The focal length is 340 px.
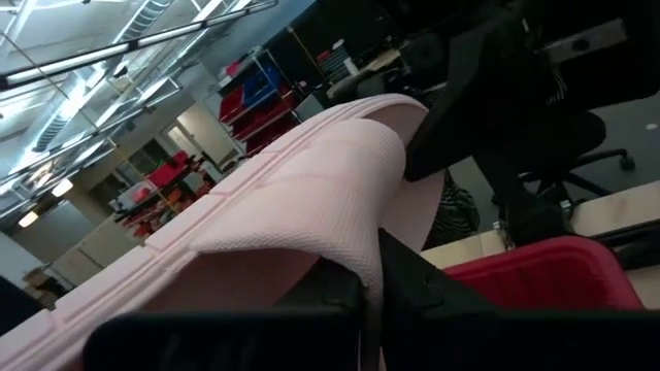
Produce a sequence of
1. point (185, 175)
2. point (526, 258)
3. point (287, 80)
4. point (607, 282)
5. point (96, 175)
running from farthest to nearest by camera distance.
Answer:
point (287, 80), point (96, 175), point (185, 175), point (526, 258), point (607, 282)

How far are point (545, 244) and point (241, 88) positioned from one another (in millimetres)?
5633

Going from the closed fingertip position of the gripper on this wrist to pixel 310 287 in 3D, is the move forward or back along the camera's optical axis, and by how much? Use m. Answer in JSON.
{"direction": "back", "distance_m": 0.043}

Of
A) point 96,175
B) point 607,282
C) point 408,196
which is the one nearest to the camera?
point 408,196

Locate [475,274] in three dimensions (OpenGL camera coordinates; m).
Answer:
(0.200, -0.120, -0.464)

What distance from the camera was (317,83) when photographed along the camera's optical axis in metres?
5.516

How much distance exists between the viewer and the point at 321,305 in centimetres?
6.0

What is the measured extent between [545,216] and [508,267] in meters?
0.152

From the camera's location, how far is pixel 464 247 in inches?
25.59

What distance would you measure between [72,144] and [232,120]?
7.423ft

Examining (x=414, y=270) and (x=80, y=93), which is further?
(x=80, y=93)

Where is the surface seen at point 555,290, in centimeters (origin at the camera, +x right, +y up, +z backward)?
(28.5, -12.9, -42.2)

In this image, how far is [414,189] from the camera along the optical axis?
0.177 metres

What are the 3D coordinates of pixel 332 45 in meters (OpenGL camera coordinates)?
(0.006, 2.272, -5.293)

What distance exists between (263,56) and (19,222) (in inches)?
161.77

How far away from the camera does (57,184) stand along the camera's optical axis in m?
4.602

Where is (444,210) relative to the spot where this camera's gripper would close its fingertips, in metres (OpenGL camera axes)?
(0.484, -0.077, -1.352)

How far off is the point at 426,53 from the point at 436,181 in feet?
0.297

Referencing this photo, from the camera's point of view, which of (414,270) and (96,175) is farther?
(96,175)

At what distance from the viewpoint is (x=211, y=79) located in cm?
566.6

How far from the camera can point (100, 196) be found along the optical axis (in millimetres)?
4752

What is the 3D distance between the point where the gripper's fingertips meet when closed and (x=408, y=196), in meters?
0.074

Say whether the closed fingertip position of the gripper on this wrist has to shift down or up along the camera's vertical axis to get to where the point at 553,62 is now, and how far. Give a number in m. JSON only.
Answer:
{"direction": "up", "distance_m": 0.083}

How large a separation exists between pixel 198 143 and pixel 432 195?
5.632 m

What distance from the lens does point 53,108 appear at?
4.645 meters

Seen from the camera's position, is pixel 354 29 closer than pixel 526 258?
No

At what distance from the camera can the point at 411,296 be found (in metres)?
0.064
